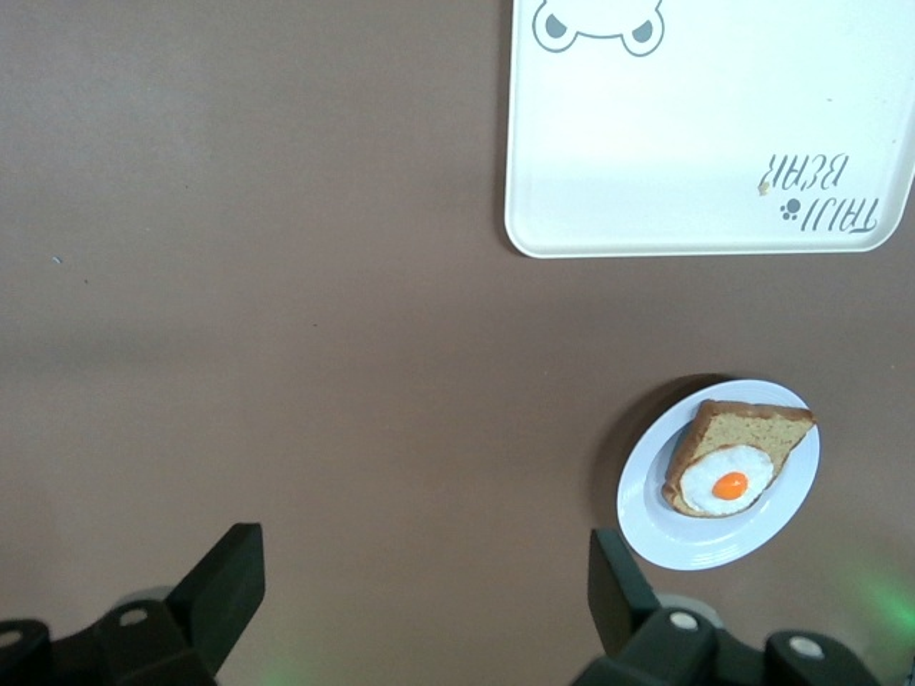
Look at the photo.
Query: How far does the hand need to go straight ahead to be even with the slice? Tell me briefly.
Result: That'd be 34 centimeters.
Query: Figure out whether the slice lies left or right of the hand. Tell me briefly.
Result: Easy: right.
